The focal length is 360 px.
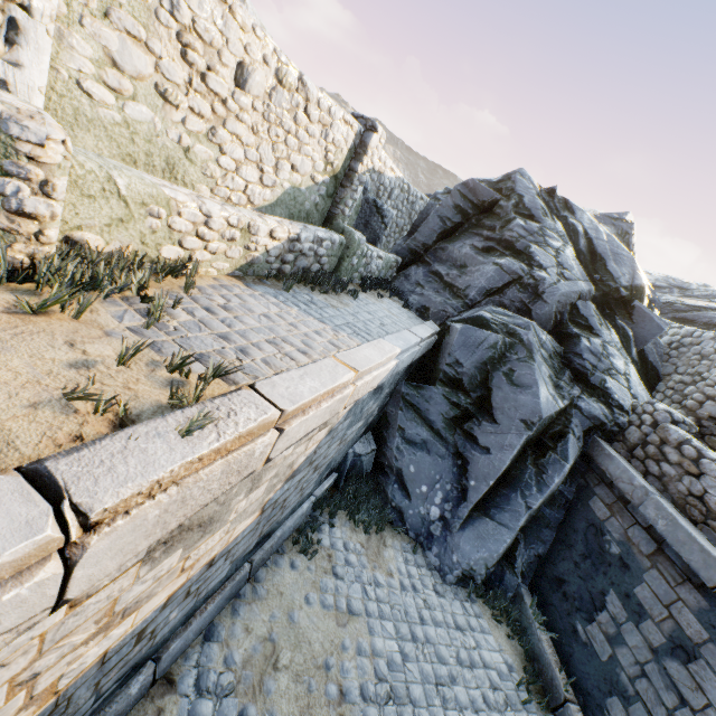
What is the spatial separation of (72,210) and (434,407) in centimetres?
646

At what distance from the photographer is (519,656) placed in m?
6.00

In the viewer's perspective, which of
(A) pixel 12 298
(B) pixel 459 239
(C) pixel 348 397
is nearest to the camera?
(A) pixel 12 298

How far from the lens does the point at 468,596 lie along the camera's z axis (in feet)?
21.5

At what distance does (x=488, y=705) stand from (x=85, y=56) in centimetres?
895

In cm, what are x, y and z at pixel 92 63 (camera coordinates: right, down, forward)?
(-243, -270, 328)

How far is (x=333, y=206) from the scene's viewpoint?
7.81 m

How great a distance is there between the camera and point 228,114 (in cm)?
468

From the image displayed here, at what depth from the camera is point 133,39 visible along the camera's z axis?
3.43 m

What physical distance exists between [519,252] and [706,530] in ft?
20.5

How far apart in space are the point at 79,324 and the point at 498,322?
7.30 m

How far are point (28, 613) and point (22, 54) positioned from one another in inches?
150

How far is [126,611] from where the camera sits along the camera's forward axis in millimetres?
2389

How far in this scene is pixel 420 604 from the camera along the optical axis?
595 centimetres

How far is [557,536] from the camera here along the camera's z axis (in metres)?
7.04

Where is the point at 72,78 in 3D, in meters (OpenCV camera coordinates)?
(-2.57, -2.51, 3.22)

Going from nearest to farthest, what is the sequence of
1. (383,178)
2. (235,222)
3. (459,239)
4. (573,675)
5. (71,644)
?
(71,644) < (235,222) < (573,675) < (383,178) < (459,239)

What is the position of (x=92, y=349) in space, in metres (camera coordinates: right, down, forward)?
(-1.86, -0.06, 2.51)

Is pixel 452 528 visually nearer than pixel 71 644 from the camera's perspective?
No

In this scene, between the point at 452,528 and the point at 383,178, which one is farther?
the point at 383,178

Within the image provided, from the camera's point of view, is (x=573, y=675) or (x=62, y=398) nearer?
(x=62, y=398)

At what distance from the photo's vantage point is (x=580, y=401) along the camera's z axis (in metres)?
7.40

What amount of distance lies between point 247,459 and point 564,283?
27.2 ft
